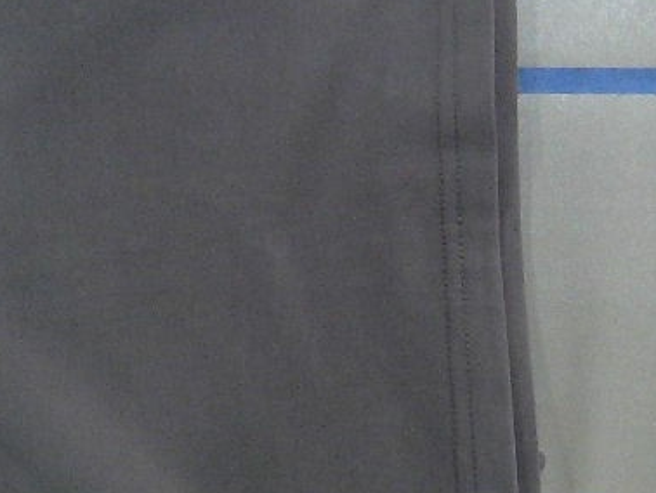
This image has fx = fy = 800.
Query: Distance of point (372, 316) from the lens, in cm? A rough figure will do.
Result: The camera sees point (372, 316) at a depth of 29 cm.
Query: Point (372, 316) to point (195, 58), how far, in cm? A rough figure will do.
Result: The estimated distance from point (195, 58) to point (372, 316) is 12 cm.
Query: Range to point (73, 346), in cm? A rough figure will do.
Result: The distance between the lens and point (73, 346) is 30 cm.
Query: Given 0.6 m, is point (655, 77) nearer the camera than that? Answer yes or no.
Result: yes
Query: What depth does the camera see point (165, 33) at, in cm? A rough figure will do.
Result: From where the picture was taken, point (165, 33) is about 31 cm away.
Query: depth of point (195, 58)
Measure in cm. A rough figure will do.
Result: In this image, the depth of point (195, 58) is roughly 31 cm.
